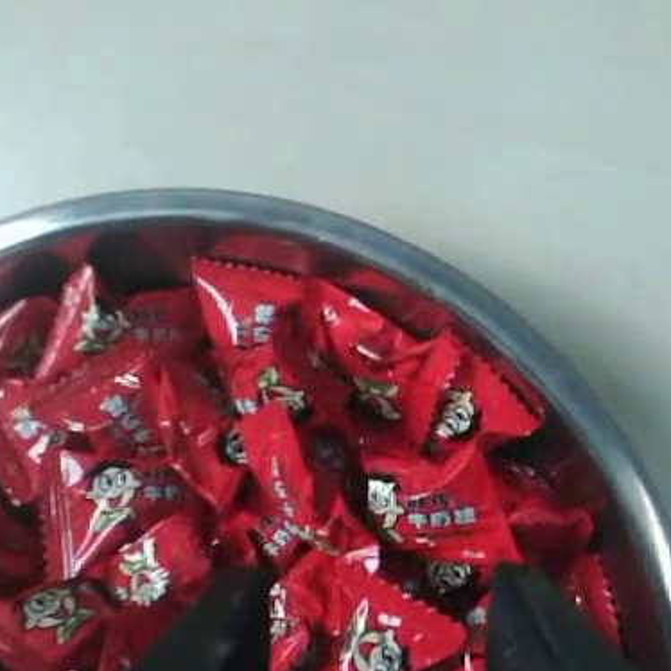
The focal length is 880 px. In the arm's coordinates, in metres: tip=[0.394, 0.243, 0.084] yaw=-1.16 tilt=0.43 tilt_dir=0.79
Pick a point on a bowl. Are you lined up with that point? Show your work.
Bowl: pixel (139, 235)
Where the gripper would land: (430, 555)
Offset right in the image: about -0.069 m
Offset up in the image: about 0.070 m
Image right, in the arm's axes = (cos(yaw), sin(yaw)) = (cos(-1.16), sin(-1.16)) = (0.399, -0.917)
Image up, in the arm's axes = (-sin(yaw), cos(yaw)) = (0.917, 0.399)
Move = offset right * image right + offset up * image up = -0.069 * (0.399, -0.917) + 0.070 * (0.917, 0.399) = (0.037, 0.091) m
Goal = tip + move = (0.394, 0.243) + (0.037, 0.091) = (0.431, 0.334) m
Distance to move = sqrt(0.037^2 + 0.091^2) = 0.098 m
Lined up (within 0.02 m)? 0.098 >= 0.02, so no
